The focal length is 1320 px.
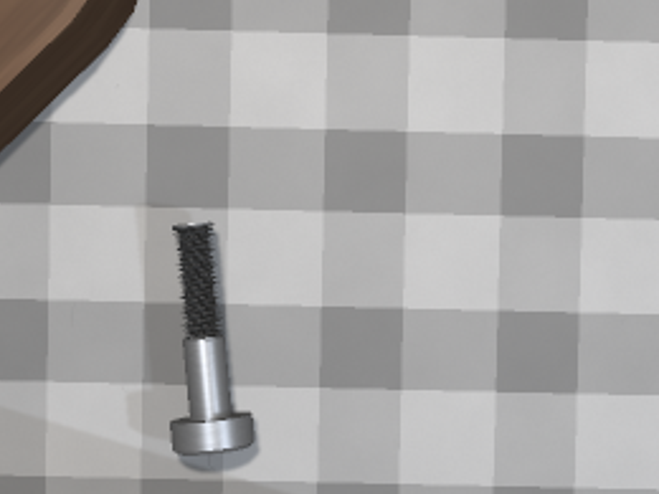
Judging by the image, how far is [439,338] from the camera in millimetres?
377

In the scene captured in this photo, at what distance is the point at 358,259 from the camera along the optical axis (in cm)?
37.9

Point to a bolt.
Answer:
(206, 358)

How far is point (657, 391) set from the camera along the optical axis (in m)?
0.372

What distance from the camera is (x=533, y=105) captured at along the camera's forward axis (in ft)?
1.232
